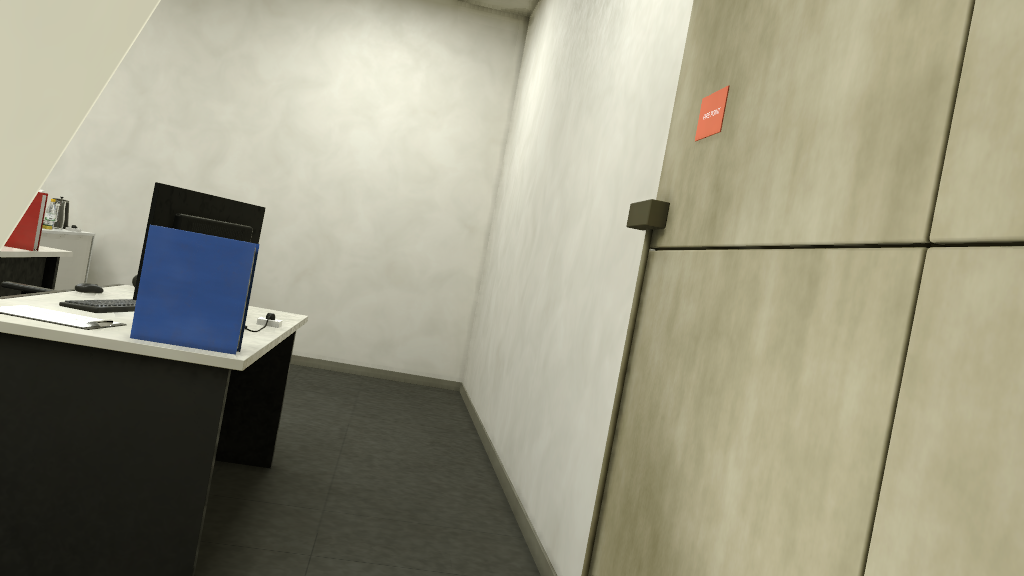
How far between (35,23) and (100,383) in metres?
2.335

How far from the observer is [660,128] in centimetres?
259.5

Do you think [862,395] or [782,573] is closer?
[862,395]

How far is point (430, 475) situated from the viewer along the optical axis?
416.1 cm

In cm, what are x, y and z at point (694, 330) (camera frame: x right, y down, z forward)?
(37.5, 8.7, 167.7)

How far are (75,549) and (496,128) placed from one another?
537.3 cm

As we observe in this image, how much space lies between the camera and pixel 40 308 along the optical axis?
2.463 metres

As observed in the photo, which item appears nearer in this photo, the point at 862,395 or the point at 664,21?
the point at 862,395

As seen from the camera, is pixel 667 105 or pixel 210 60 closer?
pixel 667 105

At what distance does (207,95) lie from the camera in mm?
6712

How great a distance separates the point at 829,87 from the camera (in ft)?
4.257

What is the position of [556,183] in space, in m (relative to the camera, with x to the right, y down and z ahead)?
(0.233, -0.548, 4.276)

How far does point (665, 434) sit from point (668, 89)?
4.204ft

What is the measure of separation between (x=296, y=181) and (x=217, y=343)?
476.9 cm

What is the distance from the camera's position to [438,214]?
7.013 m

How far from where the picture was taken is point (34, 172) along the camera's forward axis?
6.40 inches

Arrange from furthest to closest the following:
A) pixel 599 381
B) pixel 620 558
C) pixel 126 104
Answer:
1. pixel 126 104
2. pixel 599 381
3. pixel 620 558

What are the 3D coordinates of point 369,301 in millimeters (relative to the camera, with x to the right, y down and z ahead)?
(-1217, 115, 6963)

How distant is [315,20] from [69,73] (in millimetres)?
7175

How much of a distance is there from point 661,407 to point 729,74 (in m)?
0.733

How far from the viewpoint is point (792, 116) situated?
1.409 metres

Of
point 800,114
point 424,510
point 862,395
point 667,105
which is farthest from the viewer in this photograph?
point 424,510

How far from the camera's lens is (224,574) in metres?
2.546
